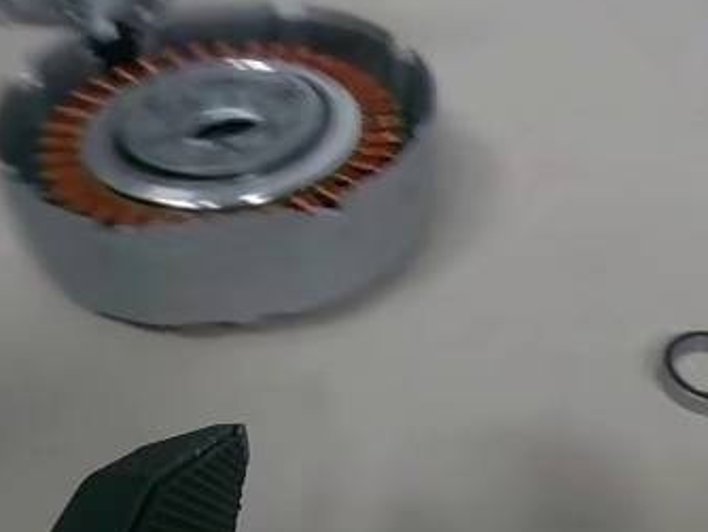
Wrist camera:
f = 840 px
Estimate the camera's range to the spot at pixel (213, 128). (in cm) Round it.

around 19 cm

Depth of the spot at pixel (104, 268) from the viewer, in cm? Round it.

around 17 cm

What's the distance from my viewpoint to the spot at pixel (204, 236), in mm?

around 157 mm

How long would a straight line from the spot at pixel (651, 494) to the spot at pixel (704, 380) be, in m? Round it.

around 0.03 m

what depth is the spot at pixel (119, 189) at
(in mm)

around 171 mm

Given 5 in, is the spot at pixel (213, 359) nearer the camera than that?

no

